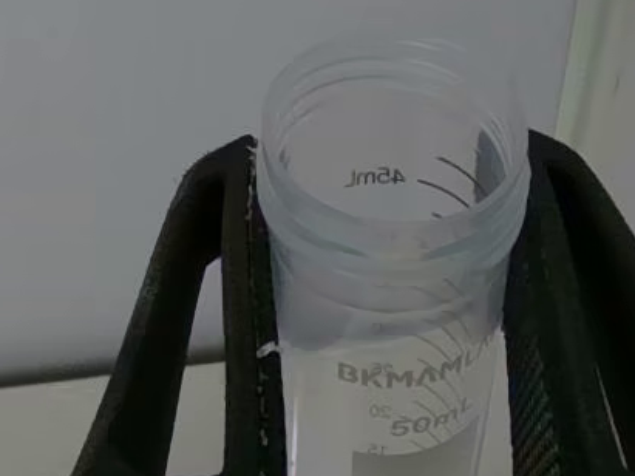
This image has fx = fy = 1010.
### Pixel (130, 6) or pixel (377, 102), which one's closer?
pixel (377, 102)

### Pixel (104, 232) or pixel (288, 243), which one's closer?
pixel (288, 243)

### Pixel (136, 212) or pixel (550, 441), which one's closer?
pixel (550, 441)

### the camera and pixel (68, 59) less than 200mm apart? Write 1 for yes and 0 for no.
0

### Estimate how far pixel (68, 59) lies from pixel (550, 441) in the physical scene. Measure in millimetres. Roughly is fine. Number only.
222

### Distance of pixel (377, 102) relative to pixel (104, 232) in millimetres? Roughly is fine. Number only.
223

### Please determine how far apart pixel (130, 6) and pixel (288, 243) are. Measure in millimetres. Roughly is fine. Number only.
165

